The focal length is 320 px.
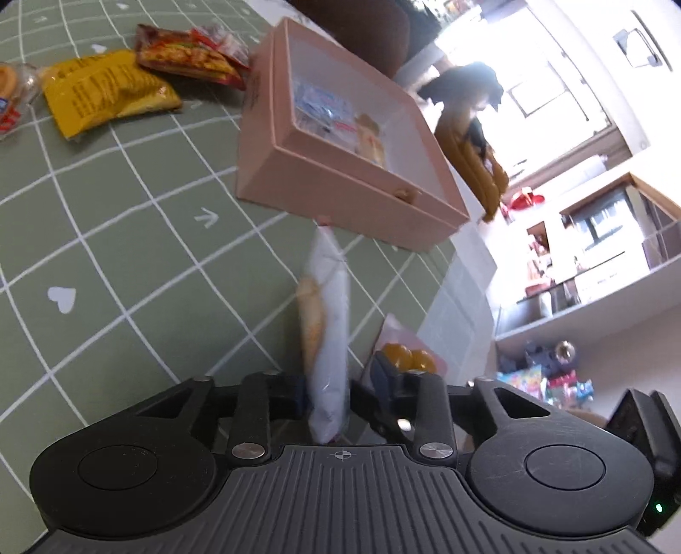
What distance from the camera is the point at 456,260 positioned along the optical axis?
1.266 feet

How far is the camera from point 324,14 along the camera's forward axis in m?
0.75

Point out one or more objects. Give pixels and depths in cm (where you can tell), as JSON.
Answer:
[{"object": "round pastry pack", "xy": [10, 98]}, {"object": "pink box", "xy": [340, 187], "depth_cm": 20.8}, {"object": "white snack bag", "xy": [327, 341], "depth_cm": 12.6}]

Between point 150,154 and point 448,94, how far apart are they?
2.02 m

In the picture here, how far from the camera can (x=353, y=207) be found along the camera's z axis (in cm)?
23.0

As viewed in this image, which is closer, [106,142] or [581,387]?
[106,142]

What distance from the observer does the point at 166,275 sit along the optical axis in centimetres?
14.9

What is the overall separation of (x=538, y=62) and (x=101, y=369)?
17.586 feet

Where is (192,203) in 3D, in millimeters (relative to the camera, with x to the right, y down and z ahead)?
(-90, -48, 175)

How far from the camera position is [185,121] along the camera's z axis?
192 mm

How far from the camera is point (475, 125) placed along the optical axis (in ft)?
5.78

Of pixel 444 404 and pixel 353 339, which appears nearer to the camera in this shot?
pixel 444 404

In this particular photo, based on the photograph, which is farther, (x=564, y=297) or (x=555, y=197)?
(x=555, y=197)

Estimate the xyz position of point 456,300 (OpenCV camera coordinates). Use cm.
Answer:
(13.1, 2.1, 34.5)

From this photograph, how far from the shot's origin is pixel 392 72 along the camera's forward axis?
0.85 meters

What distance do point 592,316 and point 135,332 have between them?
2351mm

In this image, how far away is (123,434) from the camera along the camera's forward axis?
56 millimetres

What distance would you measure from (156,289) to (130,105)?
0.13 meters
